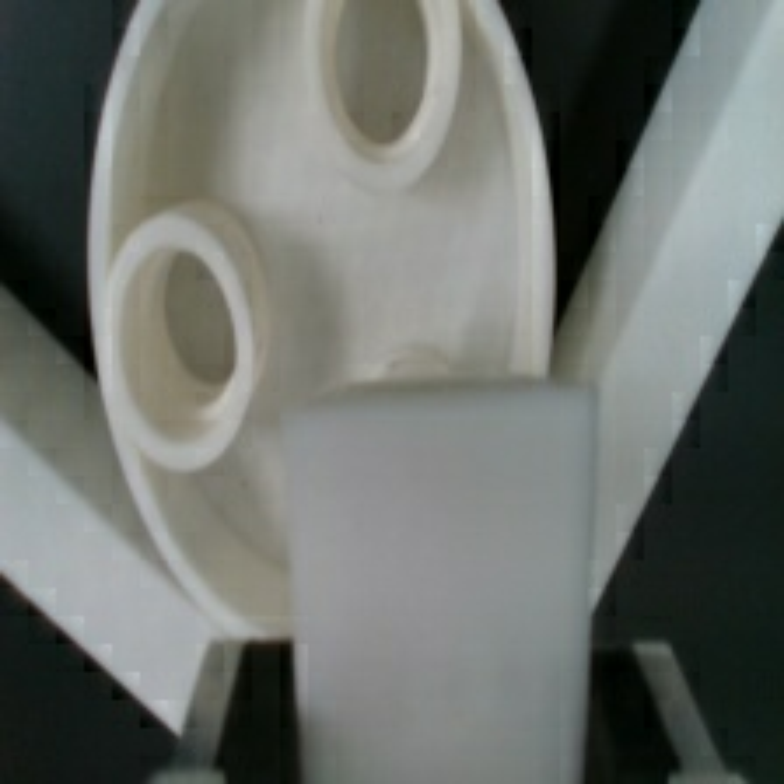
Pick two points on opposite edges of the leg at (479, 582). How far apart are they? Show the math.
Real size: about 3.5 cm
Edges: (295, 582), (586, 582)
Size in pixels = 586 - 295 = 291 px
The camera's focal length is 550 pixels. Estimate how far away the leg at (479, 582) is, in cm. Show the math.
Distance = focal length * real size / size in pixels = 550 * 3.5 / 291 = 6.6 cm
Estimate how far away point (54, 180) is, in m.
0.141
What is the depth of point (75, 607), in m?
0.128
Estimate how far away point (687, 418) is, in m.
0.155
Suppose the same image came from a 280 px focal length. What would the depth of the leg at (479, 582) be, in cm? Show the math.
Distance = focal length * real size / size in pixels = 280 * 3.5 / 291 = 3.4 cm
